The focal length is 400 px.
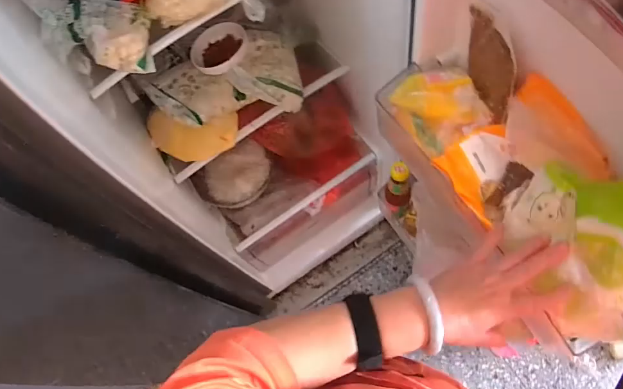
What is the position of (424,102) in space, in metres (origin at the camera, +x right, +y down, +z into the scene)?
(0.134, -0.110, 0.449)

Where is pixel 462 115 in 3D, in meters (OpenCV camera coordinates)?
(0.177, -0.095, 0.437)

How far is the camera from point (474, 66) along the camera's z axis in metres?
0.45

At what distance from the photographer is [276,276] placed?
1.20 m

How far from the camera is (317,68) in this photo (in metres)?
0.83

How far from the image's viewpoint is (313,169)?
103.3 cm

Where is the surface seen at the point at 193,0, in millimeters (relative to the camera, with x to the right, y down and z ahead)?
(-175, -281, 507)

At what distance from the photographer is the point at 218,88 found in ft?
2.45

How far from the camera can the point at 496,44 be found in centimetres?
38.7

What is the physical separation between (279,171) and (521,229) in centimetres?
71.2

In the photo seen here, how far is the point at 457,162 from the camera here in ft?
1.43

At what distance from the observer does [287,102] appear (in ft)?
2.55

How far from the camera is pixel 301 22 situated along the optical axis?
2.777ft
